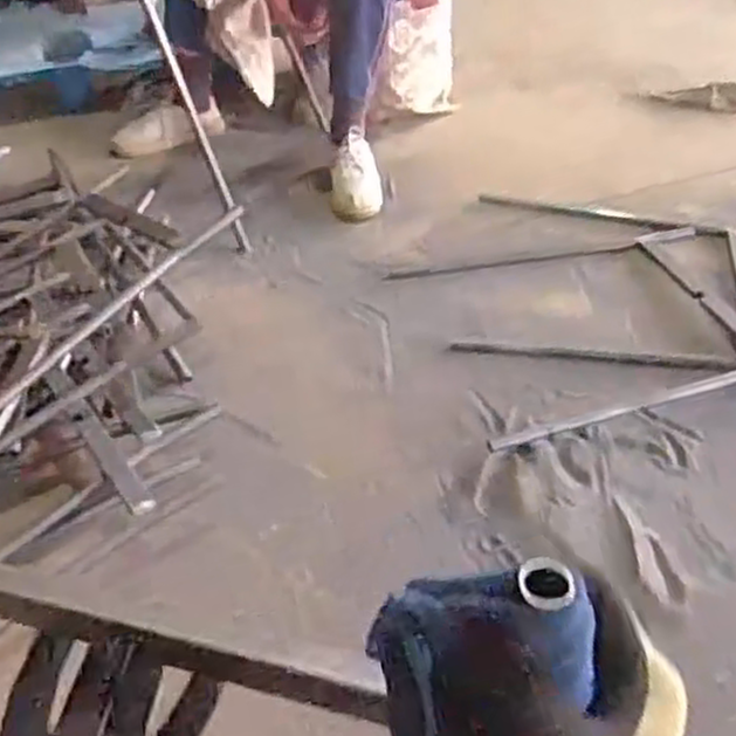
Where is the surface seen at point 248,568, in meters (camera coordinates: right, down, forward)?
(-0.163, 0.270, 1.235)

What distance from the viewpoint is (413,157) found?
221.5 centimetres

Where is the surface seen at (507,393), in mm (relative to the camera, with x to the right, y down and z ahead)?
(223, 40, 1466)

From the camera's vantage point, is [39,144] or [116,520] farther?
[39,144]

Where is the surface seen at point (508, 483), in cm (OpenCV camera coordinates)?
(19.2, 15.8, 126.2)

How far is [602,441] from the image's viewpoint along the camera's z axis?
1357 mm

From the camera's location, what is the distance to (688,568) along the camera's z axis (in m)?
1.198

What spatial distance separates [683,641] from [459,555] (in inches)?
11.29

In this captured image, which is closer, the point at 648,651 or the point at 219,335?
the point at 648,651

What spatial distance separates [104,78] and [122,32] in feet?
0.946

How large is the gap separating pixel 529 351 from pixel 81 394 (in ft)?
2.386

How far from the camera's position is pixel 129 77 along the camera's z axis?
221.4 centimetres

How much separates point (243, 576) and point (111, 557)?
0.582ft

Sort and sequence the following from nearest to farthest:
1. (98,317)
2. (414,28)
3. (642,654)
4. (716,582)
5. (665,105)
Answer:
1. (642,654)
2. (716,582)
3. (98,317)
4. (414,28)
5. (665,105)

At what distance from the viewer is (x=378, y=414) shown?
134.9 centimetres

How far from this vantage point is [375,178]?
1903 millimetres

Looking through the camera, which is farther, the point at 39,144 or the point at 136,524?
the point at 39,144

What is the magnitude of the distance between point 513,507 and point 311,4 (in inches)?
53.04

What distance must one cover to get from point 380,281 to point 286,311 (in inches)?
7.40

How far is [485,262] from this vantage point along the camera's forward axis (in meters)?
1.646

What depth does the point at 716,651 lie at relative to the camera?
1137 mm

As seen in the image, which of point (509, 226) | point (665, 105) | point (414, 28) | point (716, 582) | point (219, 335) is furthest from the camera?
point (665, 105)

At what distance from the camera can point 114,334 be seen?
4.342ft
